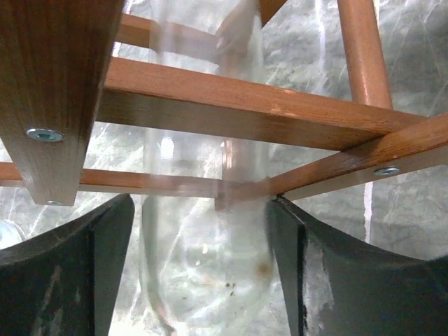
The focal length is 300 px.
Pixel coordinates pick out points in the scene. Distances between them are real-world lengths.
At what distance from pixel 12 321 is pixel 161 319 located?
6.9 cm

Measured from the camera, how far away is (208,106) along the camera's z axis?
0.246ft

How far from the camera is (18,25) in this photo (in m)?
0.04

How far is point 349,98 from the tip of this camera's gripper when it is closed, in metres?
0.12

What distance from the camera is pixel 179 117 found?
7.9 cm

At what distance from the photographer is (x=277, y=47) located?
9.09 inches

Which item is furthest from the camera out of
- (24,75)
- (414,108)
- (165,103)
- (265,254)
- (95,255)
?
(414,108)

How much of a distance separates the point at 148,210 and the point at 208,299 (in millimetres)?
42

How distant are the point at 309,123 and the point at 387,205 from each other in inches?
4.73

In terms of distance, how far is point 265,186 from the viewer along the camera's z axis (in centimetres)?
13.0

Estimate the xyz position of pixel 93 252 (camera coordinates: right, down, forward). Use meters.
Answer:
(-0.044, 0.029, 0.102)

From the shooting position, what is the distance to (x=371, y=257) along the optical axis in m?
0.07

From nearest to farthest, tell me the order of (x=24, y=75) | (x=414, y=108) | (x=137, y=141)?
(x=24, y=75)
(x=414, y=108)
(x=137, y=141)

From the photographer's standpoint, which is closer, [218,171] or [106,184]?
[218,171]

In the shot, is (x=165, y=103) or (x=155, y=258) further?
(x=155, y=258)

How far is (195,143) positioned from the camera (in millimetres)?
117

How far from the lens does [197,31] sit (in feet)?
0.42

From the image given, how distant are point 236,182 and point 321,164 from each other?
34mm

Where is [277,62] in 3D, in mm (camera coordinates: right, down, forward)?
(39, -79, 228)

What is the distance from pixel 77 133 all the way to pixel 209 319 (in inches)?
3.47

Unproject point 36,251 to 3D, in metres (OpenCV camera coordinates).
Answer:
(-0.049, 0.022, 0.077)

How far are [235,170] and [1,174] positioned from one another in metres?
0.12

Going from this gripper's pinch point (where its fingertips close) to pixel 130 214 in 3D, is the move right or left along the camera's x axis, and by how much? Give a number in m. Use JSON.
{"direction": "left", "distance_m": 0.035}

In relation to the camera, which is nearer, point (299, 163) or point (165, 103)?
point (165, 103)

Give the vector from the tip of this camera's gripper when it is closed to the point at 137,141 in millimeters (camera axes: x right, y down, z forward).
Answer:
(-63, -40, 107)

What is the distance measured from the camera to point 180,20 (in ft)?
0.43

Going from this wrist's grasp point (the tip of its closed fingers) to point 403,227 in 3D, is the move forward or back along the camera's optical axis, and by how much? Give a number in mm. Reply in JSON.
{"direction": "forward", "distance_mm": 23}
